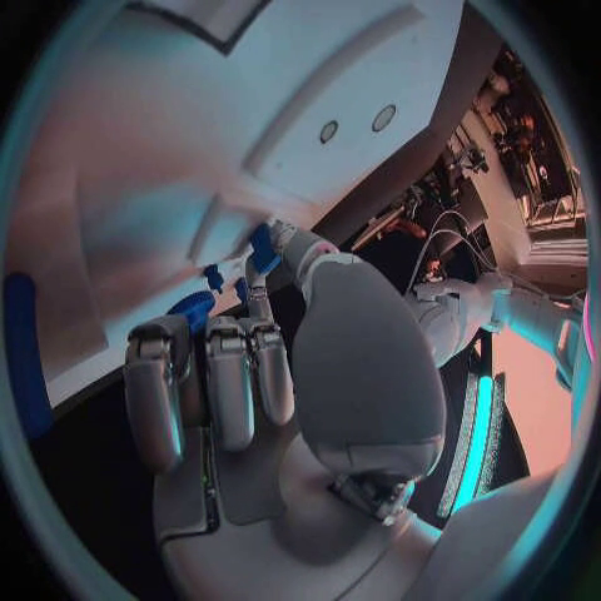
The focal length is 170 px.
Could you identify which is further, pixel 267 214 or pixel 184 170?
pixel 267 214

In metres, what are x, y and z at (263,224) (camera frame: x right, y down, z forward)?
(-0.024, -0.046, 0.122)

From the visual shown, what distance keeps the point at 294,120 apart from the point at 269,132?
0.012 meters

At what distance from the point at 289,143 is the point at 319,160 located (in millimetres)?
33

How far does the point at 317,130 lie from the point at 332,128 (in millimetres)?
11

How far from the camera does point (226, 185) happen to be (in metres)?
0.074

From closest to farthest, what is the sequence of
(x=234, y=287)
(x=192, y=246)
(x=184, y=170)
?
1. (x=184, y=170)
2. (x=192, y=246)
3. (x=234, y=287)

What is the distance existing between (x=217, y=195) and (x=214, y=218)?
0.036ft

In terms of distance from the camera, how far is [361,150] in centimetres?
10.8

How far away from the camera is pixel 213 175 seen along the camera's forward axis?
0.212 ft

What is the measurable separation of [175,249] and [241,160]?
0.189 feet

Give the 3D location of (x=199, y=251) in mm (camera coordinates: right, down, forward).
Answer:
(-61, -25, 96)

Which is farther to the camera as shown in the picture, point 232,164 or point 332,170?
point 332,170

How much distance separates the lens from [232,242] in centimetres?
11.3

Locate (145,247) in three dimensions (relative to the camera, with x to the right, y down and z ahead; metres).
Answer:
(-0.078, -0.022, 0.065)

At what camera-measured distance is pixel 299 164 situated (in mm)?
86

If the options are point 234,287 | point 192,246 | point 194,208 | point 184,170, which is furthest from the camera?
point 234,287

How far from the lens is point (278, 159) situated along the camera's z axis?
0.073m

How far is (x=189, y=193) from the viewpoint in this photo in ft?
0.207

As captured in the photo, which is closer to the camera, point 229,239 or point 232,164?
point 232,164

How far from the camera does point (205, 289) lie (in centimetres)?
16.7

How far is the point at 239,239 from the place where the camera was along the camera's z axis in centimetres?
11.9

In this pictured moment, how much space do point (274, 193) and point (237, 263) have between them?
8.4cm
